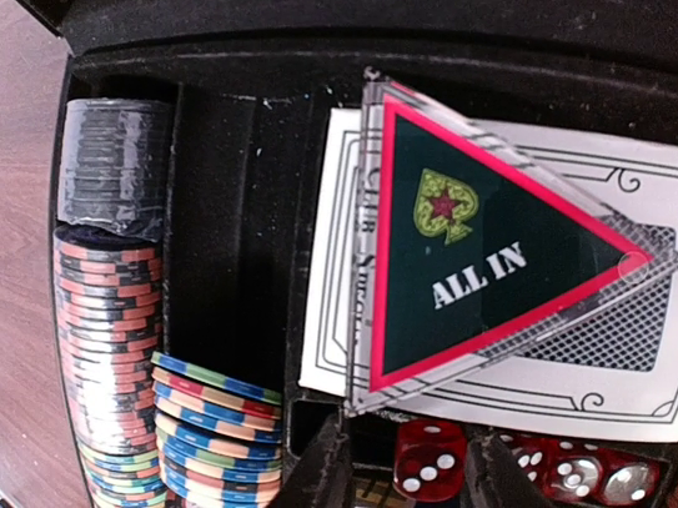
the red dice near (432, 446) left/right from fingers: 0.2 in to the right
